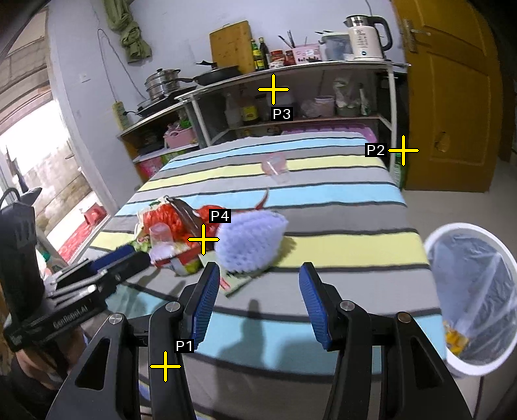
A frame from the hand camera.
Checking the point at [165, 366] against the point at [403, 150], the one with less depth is the point at [165, 366].
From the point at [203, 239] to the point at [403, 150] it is 117.0 cm.
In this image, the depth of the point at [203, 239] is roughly 22.7 cm.
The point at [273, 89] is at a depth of 107.5 cm.
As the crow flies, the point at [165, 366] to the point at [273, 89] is 130.5 cm.
